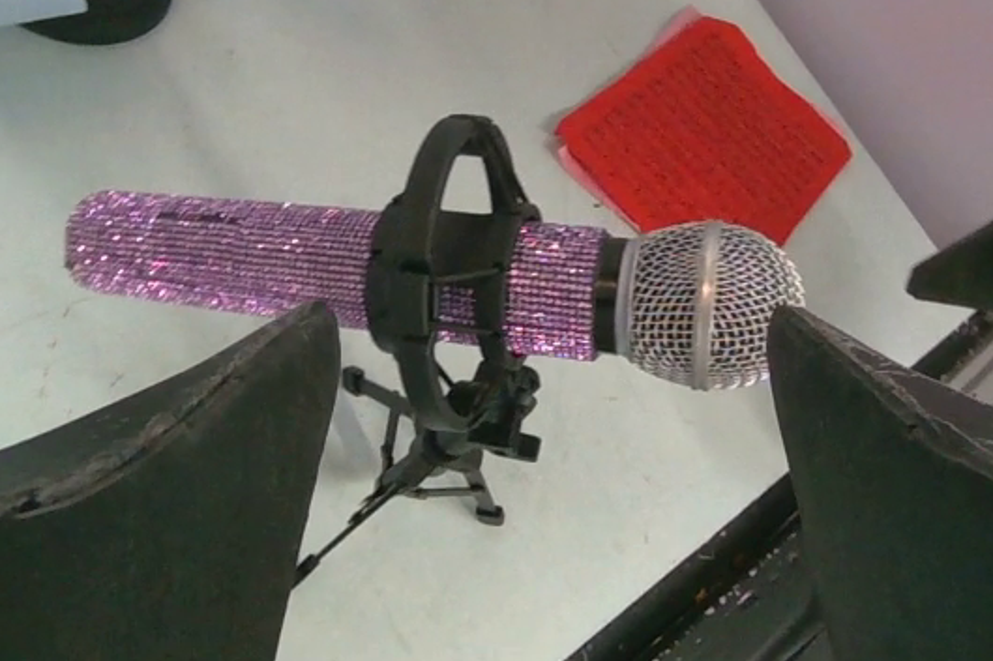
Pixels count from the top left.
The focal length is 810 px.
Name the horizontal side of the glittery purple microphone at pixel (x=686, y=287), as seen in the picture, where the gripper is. Left
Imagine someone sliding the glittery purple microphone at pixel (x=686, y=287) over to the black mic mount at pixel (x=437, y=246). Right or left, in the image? Left
